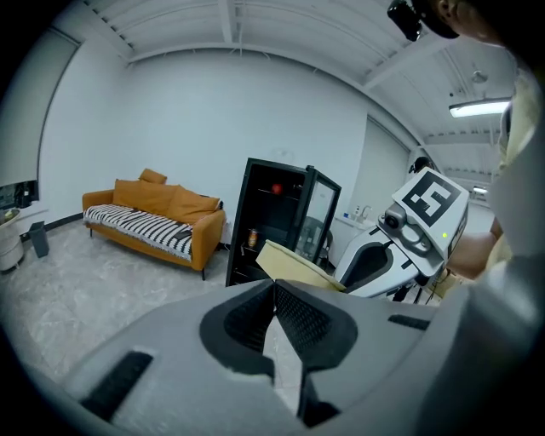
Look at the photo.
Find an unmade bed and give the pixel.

not in the image

Find any container and give the pixel.

(290,260)

Is a fridge in the frame?

yes

